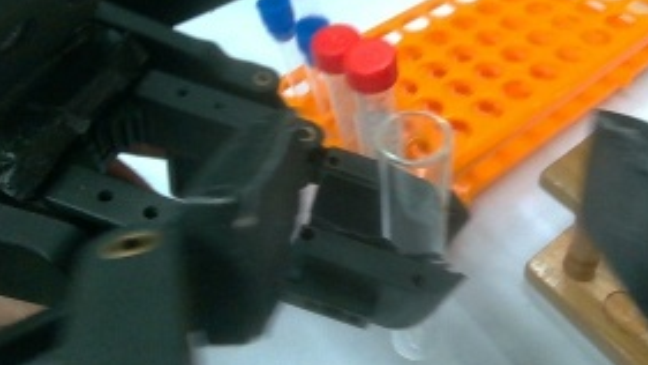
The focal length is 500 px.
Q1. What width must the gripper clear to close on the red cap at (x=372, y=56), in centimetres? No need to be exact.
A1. The red cap at (x=372, y=56): about 2 cm.

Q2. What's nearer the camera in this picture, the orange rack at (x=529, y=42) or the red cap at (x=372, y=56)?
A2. The nearer one is the red cap.

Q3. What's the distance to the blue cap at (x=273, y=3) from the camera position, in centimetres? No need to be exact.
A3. I'd say 23 cm.

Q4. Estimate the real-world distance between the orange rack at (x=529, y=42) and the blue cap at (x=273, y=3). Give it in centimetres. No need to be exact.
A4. 15 cm or so.

